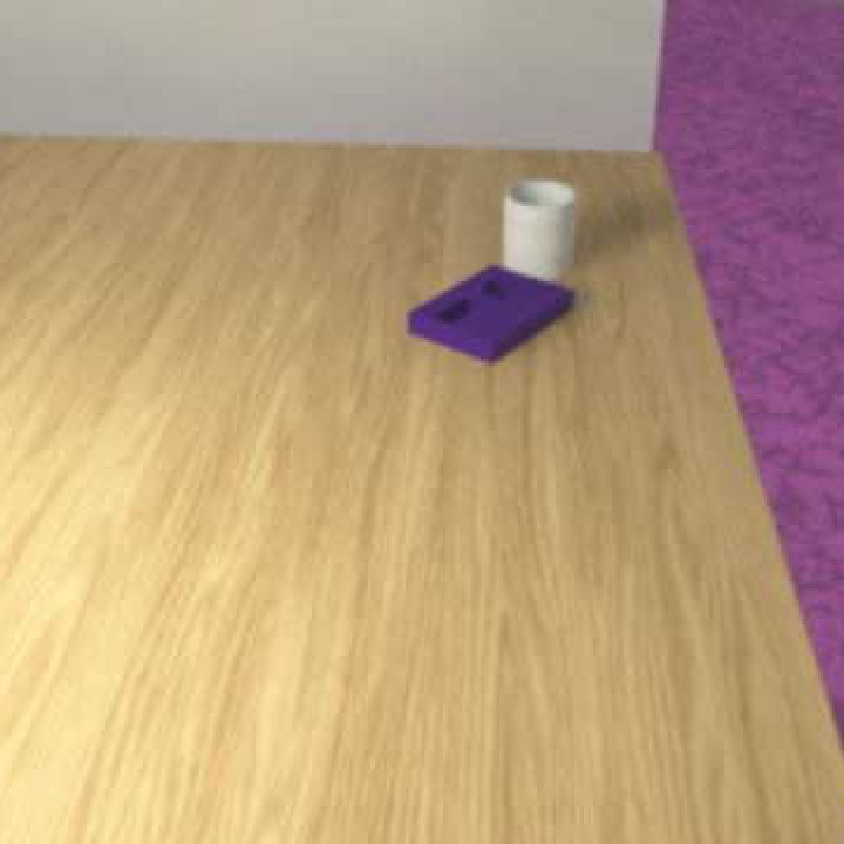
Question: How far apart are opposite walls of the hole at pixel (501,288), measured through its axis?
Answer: 3 centimeters

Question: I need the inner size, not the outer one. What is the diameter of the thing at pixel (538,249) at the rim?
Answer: 5 centimeters

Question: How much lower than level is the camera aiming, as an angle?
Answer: 33°

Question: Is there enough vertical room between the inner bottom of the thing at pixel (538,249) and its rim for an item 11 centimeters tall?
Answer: No

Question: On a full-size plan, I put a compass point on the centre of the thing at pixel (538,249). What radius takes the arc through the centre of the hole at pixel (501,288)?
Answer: 7 centimeters

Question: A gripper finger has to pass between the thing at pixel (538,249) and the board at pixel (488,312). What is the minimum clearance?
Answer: 2 centimeters

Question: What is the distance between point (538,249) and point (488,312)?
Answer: 9 centimeters

